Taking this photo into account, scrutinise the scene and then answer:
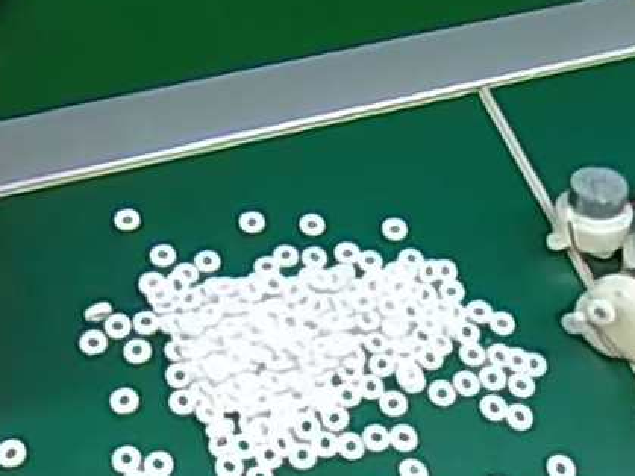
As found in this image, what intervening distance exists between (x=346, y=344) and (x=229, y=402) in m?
0.053

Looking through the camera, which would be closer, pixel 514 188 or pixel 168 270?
pixel 168 270

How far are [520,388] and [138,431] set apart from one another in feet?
0.497

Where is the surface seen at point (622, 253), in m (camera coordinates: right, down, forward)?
(0.129, 0.007, 0.460)

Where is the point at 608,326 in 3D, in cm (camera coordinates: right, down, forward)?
(11.4, 3.5, 42.6)

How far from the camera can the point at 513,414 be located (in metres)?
0.423

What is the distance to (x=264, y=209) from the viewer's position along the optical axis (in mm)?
463

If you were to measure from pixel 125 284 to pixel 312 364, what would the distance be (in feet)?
0.282

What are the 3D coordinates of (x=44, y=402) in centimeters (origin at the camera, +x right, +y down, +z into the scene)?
(-10.6, 6.4, 40.8)

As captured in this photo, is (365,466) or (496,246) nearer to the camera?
(365,466)

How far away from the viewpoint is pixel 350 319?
429 millimetres

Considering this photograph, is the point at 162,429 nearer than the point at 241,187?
Yes

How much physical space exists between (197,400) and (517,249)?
156mm

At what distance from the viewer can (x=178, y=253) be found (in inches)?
17.58

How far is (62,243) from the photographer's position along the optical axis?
0.449 metres

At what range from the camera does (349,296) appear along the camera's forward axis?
1.428ft

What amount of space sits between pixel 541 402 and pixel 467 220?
88 millimetres

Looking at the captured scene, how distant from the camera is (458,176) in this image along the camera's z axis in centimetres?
48.4

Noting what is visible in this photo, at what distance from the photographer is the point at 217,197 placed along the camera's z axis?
0.463 meters

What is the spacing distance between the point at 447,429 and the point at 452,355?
0.106ft

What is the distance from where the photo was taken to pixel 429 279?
45.0cm
